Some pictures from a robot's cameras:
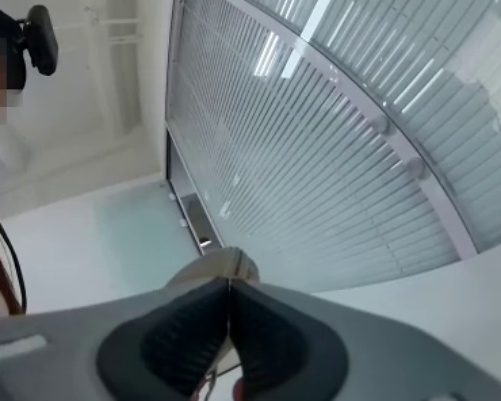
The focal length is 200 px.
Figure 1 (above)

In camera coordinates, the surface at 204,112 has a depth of ninety-eight centimetres.
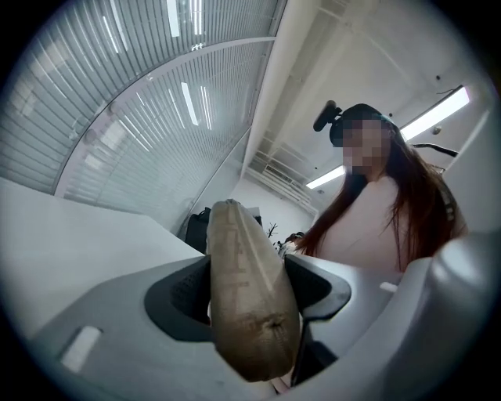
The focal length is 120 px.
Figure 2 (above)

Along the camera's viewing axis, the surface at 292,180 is three hundred fifty-five centimetres out.
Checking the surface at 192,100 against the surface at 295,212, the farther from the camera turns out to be the surface at 295,212.
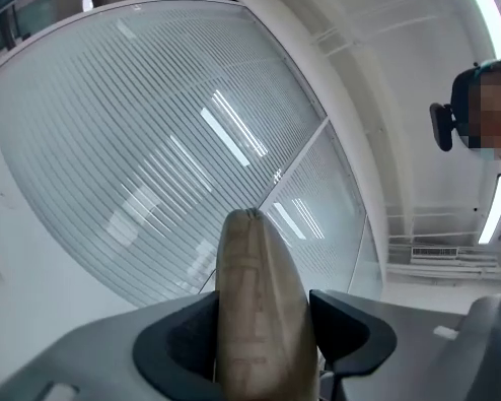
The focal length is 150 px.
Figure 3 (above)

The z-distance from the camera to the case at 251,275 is eight centimetres.
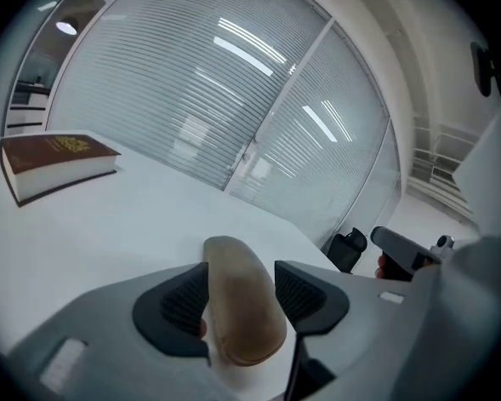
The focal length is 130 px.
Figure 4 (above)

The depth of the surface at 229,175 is fifty-nine centimetres.
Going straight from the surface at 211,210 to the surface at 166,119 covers forty-two centimetres.
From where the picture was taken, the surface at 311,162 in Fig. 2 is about two hundred ninety-three centimetres away.
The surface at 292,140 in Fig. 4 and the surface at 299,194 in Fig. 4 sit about thirty-three centimetres from each other.
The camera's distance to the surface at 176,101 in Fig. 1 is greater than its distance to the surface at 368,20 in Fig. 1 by ninety-eight centimetres.
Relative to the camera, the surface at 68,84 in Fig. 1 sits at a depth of one hundred fifty-four centimetres.
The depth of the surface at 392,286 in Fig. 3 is two hundred ten centimetres.
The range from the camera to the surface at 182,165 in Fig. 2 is sixty-nine centimetres.
